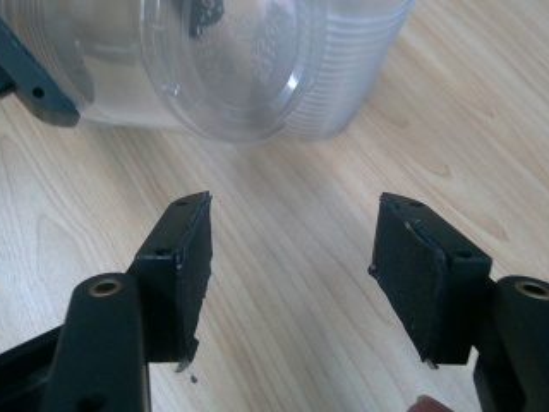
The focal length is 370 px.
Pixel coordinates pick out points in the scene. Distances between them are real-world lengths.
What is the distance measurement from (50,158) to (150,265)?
0.585 ft

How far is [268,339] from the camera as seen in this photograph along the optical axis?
187mm

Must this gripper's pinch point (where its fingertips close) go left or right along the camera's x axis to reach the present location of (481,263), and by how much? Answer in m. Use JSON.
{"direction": "right", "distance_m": 0.035}

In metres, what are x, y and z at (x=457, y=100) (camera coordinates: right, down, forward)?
(0.129, -0.075, 0.269)

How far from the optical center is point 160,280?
7.0cm

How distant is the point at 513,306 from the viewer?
6.3 cm

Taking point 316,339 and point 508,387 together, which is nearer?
point 508,387

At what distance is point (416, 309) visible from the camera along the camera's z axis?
8.3 centimetres

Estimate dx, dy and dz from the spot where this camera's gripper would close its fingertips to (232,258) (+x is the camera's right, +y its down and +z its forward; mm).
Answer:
(-26, 22, 88)

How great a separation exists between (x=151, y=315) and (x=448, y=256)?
58mm

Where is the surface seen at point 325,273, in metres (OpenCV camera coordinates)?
(0.027, 0.037, 0.205)

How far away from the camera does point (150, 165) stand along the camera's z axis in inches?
8.49

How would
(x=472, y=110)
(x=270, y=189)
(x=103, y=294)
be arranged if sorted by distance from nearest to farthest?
1. (x=103, y=294)
2. (x=270, y=189)
3. (x=472, y=110)

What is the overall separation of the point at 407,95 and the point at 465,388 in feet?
0.605

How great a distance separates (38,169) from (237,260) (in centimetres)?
12.5

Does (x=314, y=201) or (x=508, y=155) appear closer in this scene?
(x=314, y=201)

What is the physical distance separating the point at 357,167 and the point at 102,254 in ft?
0.515

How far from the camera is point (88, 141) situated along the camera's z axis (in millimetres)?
216

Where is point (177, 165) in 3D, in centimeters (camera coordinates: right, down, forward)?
(-5.8, -2.4, 21.8)

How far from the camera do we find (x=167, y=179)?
0.214 m

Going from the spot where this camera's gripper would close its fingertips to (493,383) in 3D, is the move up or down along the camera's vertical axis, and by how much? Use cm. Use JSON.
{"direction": "down", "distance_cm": 2.5}

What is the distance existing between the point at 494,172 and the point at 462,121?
0.136 feet

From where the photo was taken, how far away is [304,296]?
199 millimetres

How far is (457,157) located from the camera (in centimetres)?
24.9

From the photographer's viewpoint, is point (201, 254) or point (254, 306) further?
point (254, 306)

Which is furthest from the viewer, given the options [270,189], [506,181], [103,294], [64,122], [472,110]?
[472,110]

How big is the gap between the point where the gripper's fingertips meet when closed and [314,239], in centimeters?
10.2
